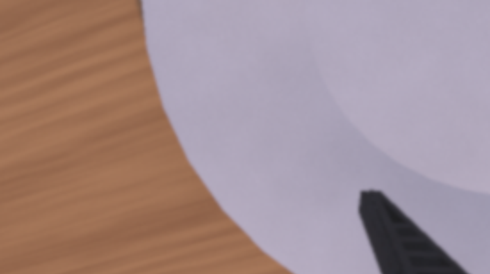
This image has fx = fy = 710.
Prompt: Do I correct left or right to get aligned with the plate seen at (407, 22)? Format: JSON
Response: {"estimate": "right"}

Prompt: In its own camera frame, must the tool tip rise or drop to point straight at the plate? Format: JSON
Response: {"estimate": "up"}

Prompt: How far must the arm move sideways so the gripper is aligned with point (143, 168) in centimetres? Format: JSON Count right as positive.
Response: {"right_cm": -0.7}

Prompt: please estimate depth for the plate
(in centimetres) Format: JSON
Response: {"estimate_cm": 19.6}

